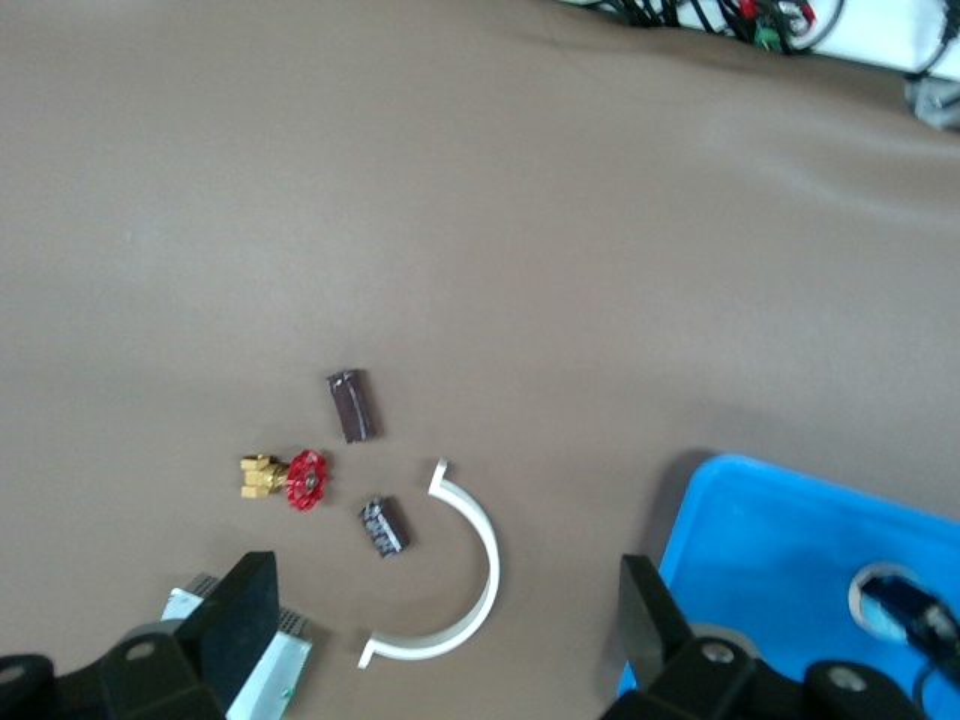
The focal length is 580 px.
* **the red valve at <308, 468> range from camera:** 0.497 m
